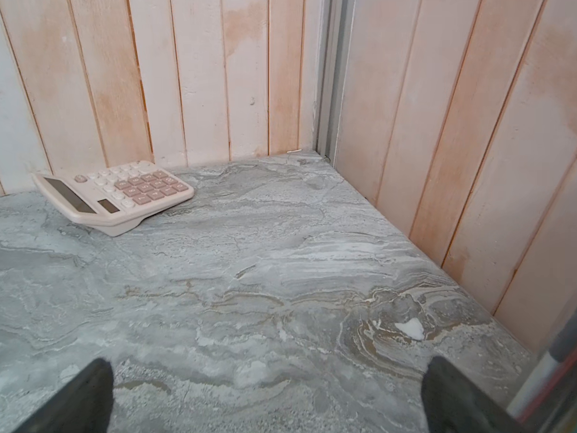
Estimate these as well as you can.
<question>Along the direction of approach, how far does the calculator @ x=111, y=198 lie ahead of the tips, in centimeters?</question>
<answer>27.3 centimeters in the pointing direction.</answer>
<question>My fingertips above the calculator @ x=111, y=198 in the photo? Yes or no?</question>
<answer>No.</answer>
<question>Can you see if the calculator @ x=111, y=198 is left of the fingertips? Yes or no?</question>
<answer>Yes</answer>
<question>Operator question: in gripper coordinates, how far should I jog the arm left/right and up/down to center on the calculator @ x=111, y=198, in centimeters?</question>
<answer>It's 19.6 centimeters to the left and 8.5 centimeters down in the gripper's frame.</answer>
